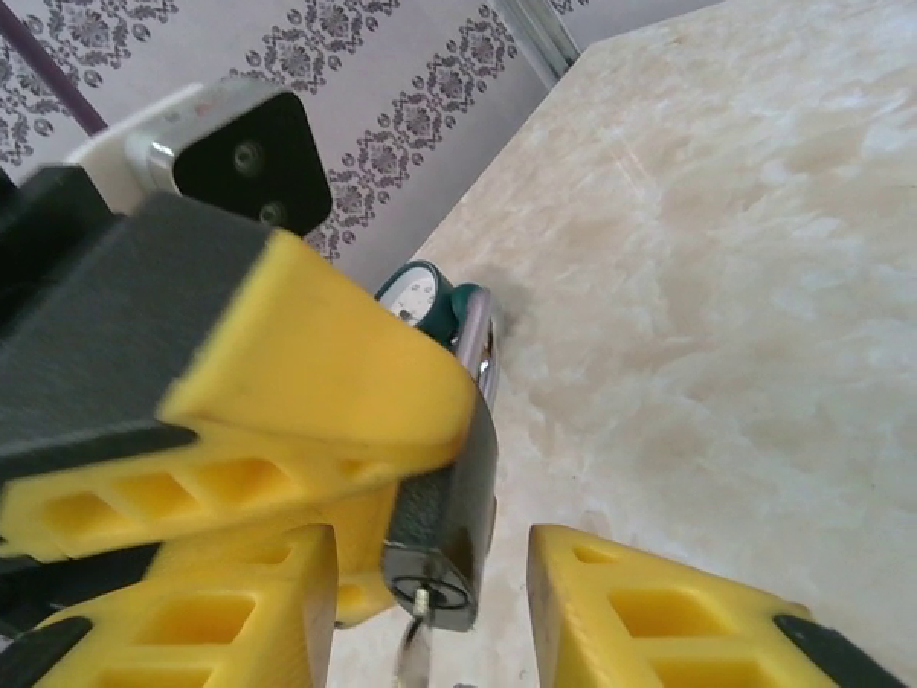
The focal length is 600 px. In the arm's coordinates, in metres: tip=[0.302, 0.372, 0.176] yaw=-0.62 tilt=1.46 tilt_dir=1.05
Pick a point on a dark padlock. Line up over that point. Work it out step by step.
Dark padlock: at (440, 531)
Spot straight below the gripper: (433, 555)
Gap right in the picture ≈ 0.010 m
Gap up in the picture ≈ -0.007 m (measured parallel to the ground, though from here the point appears above the landing spot)
Picture right, in the arm's axes = (cos(yaw), sin(yaw)) = (cos(-0.62), sin(-0.62)) = (0.814, -0.581)
Picture up, in the arm's axes = (-sin(yaw), cos(yaw)) = (0.581, 0.814)
Move = gap right × picture right + gap up × picture up = 0.010 × (0.814, -0.581) + (-0.007) × (0.581, 0.814) = (0.004, -0.012) m
Target = tip + move = (0.302, 0.372) + (0.004, -0.012) = (0.306, 0.360) m
Distance to move = √(0.004² + (-0.012)²) = 0.013 m
Lined up before the move (within 0.02 m)? 0.013 < 0.02, so yes
